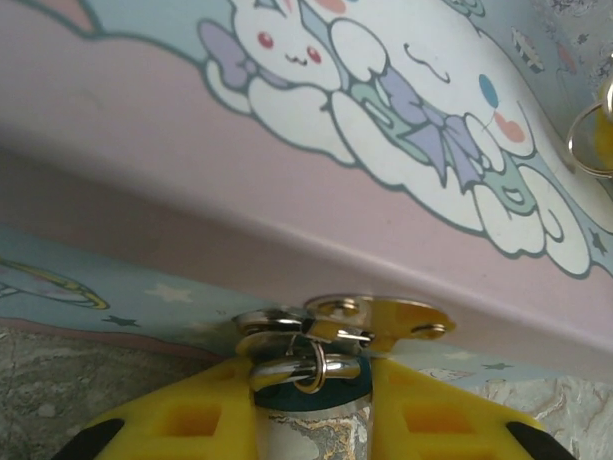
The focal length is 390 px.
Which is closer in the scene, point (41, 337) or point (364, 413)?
point (41, 337)

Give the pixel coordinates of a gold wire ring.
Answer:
[598,134]

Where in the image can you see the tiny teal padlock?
(308, 396)

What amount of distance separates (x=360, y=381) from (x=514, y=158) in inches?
2.08

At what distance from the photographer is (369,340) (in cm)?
7.0

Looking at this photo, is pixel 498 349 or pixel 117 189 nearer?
pixel 117 189

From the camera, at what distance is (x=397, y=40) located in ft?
0.208

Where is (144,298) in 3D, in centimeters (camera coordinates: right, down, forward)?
(-2.5, 1.1, 6.0)

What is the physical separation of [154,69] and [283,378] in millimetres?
56

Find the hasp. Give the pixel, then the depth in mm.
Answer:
(378, 314), 54 mm

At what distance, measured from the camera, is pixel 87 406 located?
8.2 cm

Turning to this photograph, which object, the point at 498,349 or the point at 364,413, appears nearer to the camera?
the point at 498,349

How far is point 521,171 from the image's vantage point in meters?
0.069

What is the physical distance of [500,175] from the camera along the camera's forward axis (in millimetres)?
64

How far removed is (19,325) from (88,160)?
0.219 ft

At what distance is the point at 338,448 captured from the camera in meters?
0.110

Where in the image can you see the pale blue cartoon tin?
[283, 144]

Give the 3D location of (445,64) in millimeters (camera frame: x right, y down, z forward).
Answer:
(25, -30, 70)

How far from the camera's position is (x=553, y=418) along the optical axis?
0.172m

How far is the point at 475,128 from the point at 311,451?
0.091m

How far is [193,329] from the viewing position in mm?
76
